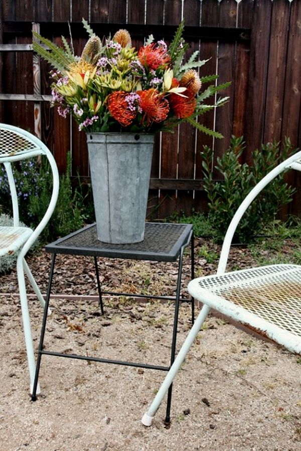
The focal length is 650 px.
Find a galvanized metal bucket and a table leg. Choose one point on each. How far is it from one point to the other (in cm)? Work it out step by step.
Galvanized metal bucket: at (120, 184), depth ≈ 175.9 cm
Table leg: at (174, 331), depth ≈ 174.1 cm
Offset in the image plane ≈ 42.2 cm
Depth offset = 175.9 − 174.1 = 1.8 cm
Total distance = √(offset in the image plane² + depth offset²) = √(42.2² + 1.8²) = 42.2 cm
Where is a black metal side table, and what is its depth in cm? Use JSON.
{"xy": [146, 249], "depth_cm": 175.2}
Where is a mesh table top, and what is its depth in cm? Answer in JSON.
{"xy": [142, 250], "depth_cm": 173.8}
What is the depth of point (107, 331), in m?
2.29
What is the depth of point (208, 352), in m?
2.13
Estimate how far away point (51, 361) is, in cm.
207.0
